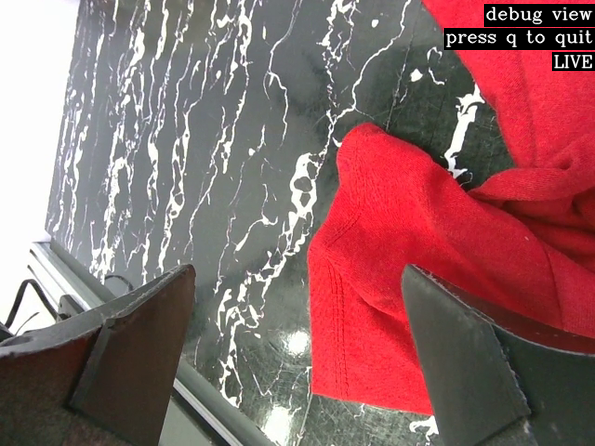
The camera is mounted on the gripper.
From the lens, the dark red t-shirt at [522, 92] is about 0.147 meters away.
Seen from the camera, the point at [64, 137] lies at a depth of 0.571 meters.
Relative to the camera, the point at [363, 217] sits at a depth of 0.209 meters.
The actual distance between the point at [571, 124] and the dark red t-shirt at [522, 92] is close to 0.024 meters.
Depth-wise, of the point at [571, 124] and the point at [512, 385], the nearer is the point at [512, 385].
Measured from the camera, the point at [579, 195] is 0.133 meters away.
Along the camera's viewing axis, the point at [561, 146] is 0.135 meters out.
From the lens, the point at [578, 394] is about 0.056 meters away.
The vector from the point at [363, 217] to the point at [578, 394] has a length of 0.156 meters.
